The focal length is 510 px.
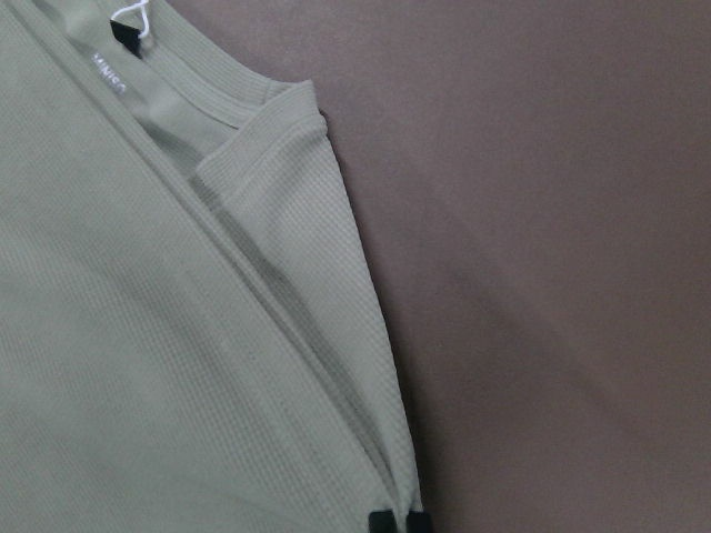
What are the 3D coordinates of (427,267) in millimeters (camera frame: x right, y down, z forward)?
(28, 1, 207)

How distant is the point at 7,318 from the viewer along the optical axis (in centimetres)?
22.9

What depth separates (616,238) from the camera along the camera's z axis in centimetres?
19.8

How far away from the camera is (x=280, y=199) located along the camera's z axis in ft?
0.700

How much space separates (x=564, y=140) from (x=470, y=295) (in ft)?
0.242

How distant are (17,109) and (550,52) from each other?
9.62 inches

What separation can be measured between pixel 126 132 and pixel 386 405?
166 mm

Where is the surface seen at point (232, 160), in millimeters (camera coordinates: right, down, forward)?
(-53, -45, 221)

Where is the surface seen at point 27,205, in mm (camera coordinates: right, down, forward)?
(-151, -27, 235)

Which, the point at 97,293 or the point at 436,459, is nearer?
the point at 436,459

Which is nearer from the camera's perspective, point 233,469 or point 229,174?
point 233,469

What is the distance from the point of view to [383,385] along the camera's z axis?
180 millimetres

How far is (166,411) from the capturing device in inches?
7.95

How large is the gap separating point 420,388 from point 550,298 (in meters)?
0.061

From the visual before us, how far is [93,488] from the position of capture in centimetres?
21.4

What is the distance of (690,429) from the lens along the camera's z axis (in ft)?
0.605

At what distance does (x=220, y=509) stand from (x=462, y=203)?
0.153 meters

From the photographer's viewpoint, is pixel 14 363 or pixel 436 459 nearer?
pixel 436 459

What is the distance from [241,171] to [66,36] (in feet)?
0.381

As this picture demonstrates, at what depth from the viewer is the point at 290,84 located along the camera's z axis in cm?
22.1

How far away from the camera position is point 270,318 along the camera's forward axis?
0.670 feet
